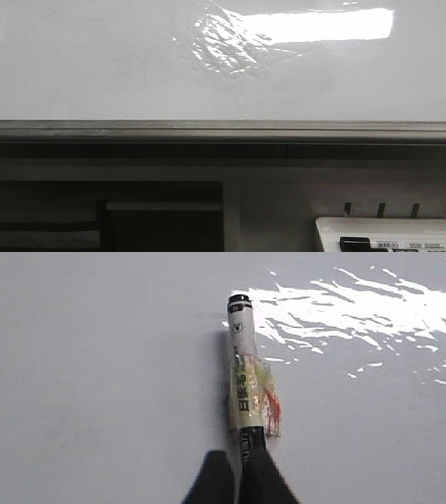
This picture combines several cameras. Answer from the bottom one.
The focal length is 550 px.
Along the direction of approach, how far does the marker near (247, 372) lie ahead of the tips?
Approx. 7.2 inches.
